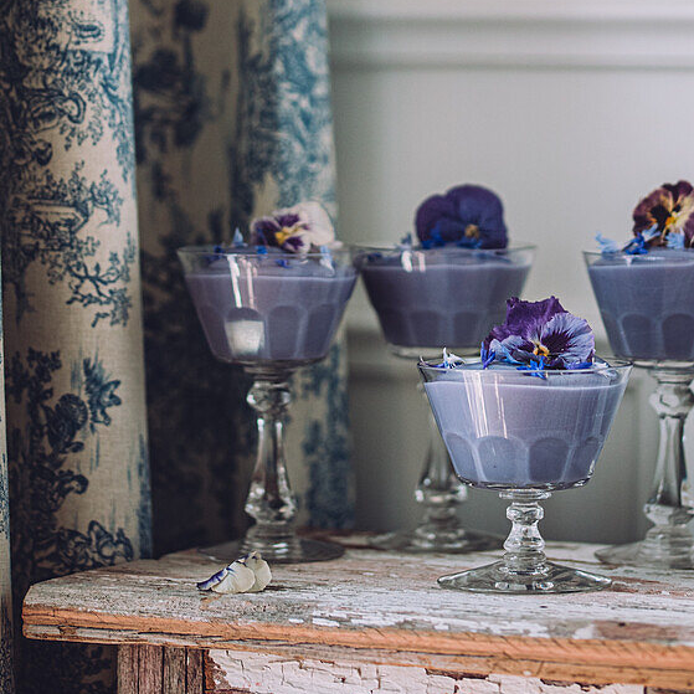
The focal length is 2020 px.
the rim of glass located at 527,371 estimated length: 98 mm.
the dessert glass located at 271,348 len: 162 mm.
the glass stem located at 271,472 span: 95 mm.
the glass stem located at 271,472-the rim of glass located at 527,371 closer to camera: The rim of glass.
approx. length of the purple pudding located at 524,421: 80 mm.
